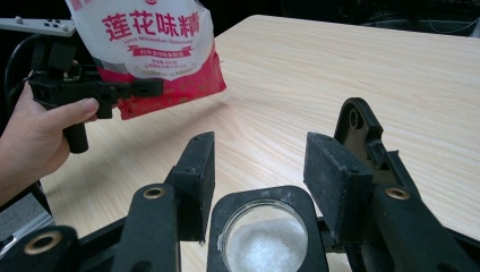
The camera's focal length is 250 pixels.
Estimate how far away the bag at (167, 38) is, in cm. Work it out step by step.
True span ≈ 14.0 cm
Opposite edges: (94, 60), (211, 26)
Span in pixels = √((211 - 94)² + (60 - 26)²) = 122 px
Depth = focal length × true span / span in pixels = 250 × 14.0 / 122 = 28.7 cm
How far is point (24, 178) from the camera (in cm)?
27.8
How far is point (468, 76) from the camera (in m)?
0.323
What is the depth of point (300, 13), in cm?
146.5
